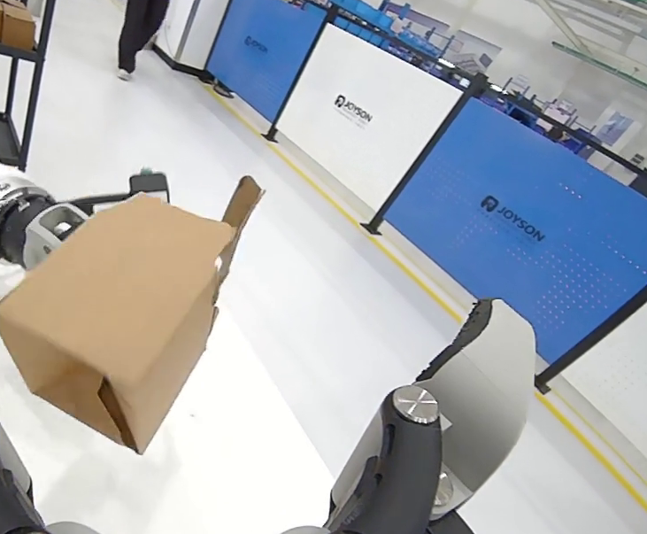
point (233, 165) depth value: 2.80 m
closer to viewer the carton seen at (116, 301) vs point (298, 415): The carton seen at (116, 301)
